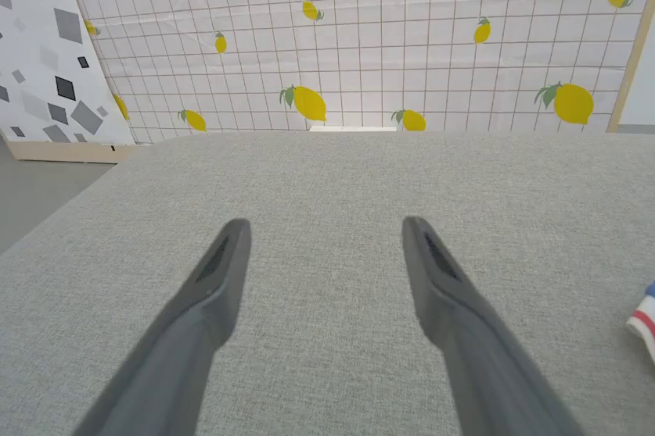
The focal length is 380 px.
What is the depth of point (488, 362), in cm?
6.5
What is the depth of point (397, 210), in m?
0.29
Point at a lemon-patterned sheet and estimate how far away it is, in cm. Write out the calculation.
Pixel: (265, 32)
Edge pixels: (93, 39), (634, 39)
Size in pixels = 634 - 93 = 541 px
True size ≈ 125.7 cm
Depth = focal length * true size / size in pixels = 380 * 125.7 / 541 = 88.3 cm
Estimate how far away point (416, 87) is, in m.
0.88
